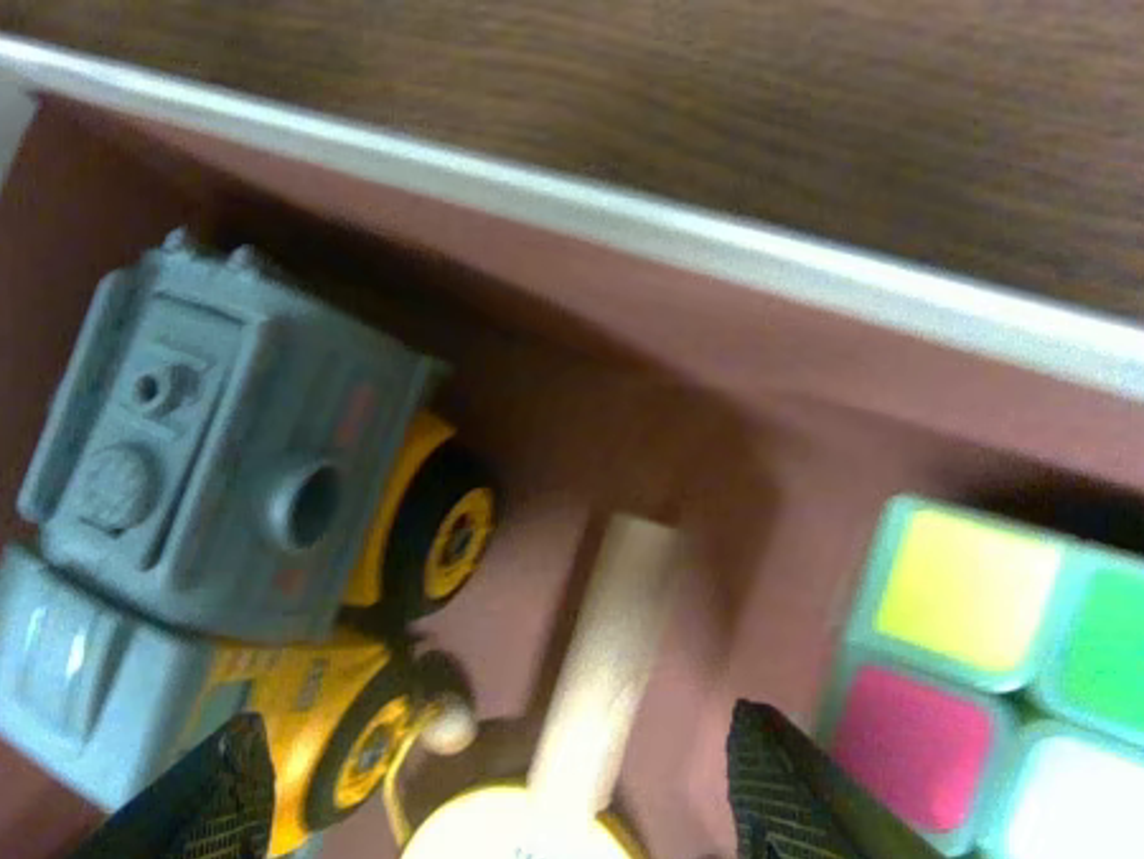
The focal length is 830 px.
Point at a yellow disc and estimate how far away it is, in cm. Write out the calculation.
Location: (471, 519)
Endpoints: (431, 599), (486, 489)
Size in the image = √((486 − 431)² + (599 − 489)²) = 123 px
True size ≈ 2.3 cm
Distance from the camera = focal length × true size / size in the image = 830 × 2.3 / 123 = 15.5 cm
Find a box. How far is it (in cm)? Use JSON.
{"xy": [1007, 392], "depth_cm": 8.1}
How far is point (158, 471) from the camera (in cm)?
11.6
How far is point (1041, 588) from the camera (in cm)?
9.0
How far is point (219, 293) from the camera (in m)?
0.117
